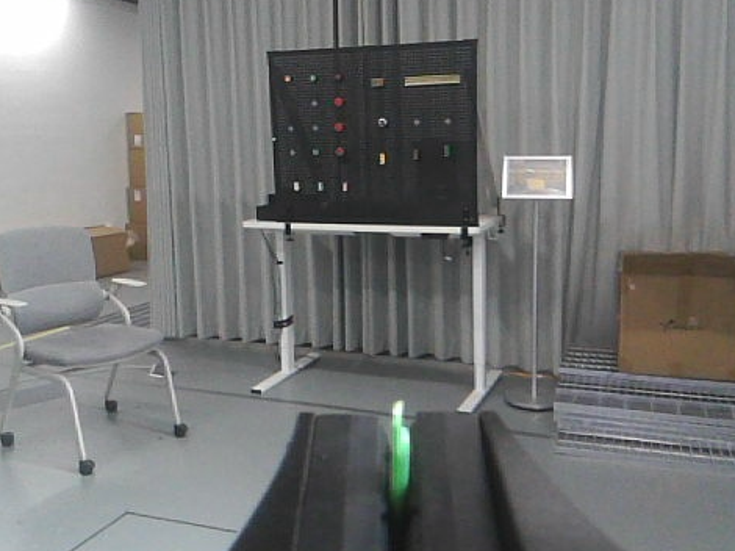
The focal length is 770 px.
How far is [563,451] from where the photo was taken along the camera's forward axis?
114.27 inches

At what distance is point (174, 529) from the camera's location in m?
2.387

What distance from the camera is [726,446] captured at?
283.1 cm

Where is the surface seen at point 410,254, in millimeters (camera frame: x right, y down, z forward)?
(222, -108, 3967)

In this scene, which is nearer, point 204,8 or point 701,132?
point 701,132

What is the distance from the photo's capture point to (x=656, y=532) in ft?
7.525

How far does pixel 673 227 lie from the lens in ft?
11.776

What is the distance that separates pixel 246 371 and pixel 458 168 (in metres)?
1.573

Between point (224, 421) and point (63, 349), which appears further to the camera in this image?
point (224, 421)

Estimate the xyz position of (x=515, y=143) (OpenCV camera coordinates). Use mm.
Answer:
(714, -639, 3696)

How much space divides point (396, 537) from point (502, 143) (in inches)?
147.70

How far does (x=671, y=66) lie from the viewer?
344.0cm

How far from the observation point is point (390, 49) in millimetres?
3202

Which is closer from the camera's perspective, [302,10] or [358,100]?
[358,100]

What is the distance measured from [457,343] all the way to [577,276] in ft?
2.288

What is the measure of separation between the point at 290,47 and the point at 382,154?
118.2 cm

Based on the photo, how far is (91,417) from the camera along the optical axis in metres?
3.403
